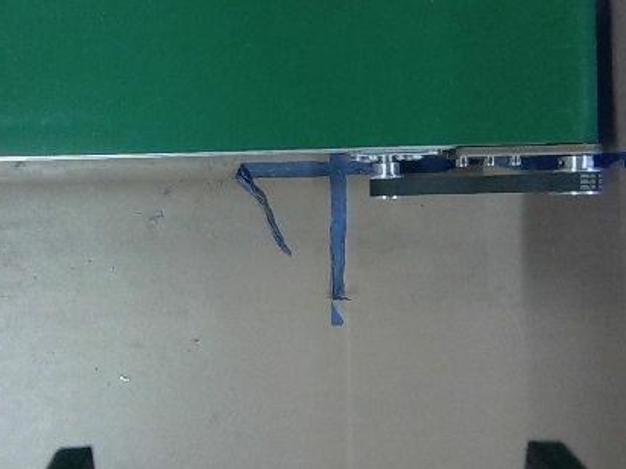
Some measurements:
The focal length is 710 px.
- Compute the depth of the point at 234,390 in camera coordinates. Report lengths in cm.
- Roughly 46.5 centimetres.
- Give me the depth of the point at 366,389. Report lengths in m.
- About 0.470 metres.
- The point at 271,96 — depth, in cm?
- Approximately 38.5 centimetres.
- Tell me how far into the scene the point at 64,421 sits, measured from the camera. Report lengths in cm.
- Roughly 46.0 centimetres.
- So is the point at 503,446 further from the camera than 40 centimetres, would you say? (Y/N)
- Y
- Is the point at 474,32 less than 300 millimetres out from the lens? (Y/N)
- N
